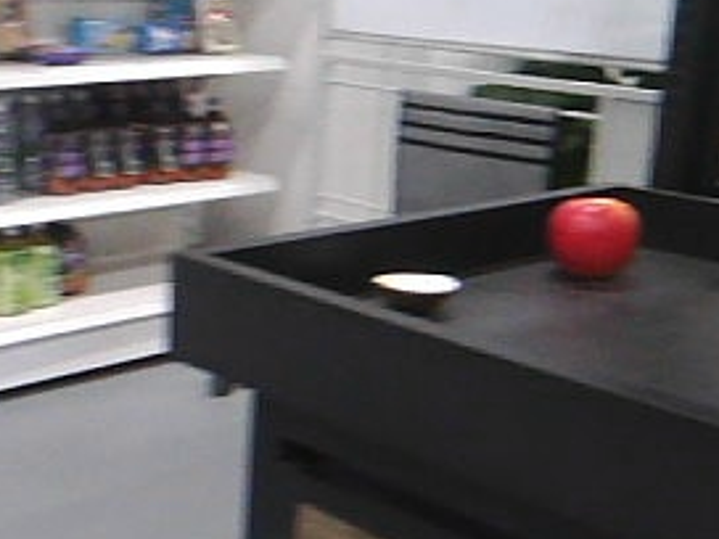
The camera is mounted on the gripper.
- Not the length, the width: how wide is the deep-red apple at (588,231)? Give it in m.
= 0.093
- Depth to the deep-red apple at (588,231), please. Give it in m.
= 1.394
